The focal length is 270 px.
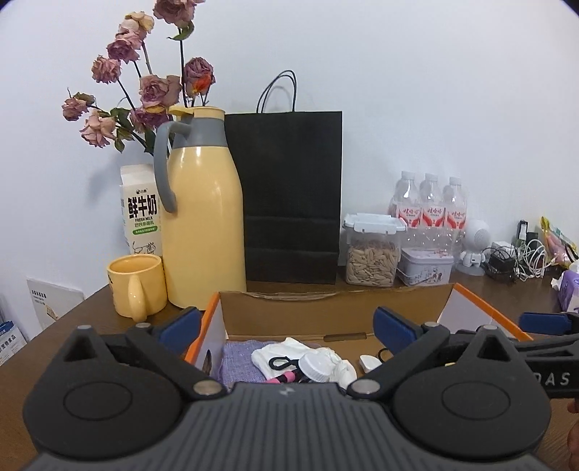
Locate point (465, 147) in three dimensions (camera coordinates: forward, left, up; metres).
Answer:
(0.542, -0.447, 0.238)

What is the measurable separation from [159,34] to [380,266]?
80.4 cm

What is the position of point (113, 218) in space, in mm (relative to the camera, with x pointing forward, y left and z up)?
(655, 499, 67)

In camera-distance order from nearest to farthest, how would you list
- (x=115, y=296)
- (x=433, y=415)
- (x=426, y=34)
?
1. (x=433, y=415)
2. (x=115, y=296)
3. (x=426, y=34)

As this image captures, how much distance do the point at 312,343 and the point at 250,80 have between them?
1.840ft

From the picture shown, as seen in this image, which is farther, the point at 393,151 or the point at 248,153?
the point at 393,151

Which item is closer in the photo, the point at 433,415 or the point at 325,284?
the point at 433,415

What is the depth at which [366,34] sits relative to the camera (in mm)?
488

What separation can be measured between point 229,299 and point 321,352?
128mm

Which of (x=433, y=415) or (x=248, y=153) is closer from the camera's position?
(x=433, y=415)

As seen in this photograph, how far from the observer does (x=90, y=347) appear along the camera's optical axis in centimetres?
7.1

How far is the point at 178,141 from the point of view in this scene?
366 mm

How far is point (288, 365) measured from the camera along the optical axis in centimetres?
22.2

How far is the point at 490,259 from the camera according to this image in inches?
22.08

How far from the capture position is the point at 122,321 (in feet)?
1.15

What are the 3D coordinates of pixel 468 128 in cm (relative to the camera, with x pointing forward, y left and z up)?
(52.8, -45.7, 28.8)

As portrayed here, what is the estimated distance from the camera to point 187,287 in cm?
39.5

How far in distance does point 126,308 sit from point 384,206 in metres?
0.57

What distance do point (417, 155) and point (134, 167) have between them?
623mm

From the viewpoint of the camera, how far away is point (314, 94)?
0.55m

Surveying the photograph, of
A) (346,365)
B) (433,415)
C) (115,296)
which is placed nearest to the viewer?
(433,415)

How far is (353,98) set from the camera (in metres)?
0.54

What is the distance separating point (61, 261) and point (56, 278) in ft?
0.30
